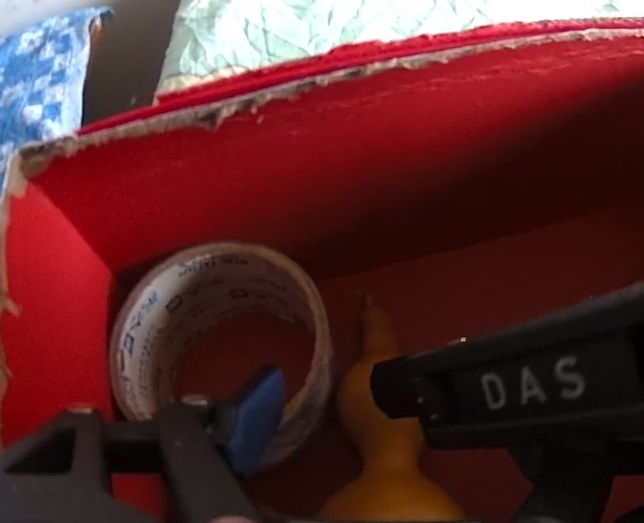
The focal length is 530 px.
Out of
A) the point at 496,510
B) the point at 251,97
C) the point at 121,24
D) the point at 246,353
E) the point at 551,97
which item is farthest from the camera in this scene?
the point at 121,24

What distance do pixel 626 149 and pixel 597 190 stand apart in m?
0.031

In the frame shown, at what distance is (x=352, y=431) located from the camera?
0.601 ft

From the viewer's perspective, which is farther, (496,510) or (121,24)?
(121,24)

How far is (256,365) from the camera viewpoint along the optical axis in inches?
9.03

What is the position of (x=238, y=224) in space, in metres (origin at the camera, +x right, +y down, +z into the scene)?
(-0.031, -0.013, 0.192)

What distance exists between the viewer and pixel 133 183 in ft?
0.520

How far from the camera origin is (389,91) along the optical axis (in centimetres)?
15.0

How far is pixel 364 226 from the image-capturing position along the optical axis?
0.212 m

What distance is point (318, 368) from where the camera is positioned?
0.167 meters

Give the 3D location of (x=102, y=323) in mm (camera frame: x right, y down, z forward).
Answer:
(-80, 23, 180)

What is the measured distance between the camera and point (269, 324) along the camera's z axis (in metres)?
0.237

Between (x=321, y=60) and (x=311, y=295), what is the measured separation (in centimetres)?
7.8

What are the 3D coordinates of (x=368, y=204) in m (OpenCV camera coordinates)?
(0.018, -0.022, 0.200)

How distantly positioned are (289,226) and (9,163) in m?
0.105

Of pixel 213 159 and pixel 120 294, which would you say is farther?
pixel 120 294

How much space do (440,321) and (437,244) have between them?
0.117ft

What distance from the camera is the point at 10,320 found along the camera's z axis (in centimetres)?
11.7

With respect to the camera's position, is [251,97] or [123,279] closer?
[251,97]

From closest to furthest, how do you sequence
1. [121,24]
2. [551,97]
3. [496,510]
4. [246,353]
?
[551,97]
[496,510]
[246,353]
[121,24]

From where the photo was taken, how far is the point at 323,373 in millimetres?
174

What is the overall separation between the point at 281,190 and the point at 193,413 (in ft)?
0.319

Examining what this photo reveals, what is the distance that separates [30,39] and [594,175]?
476 mm
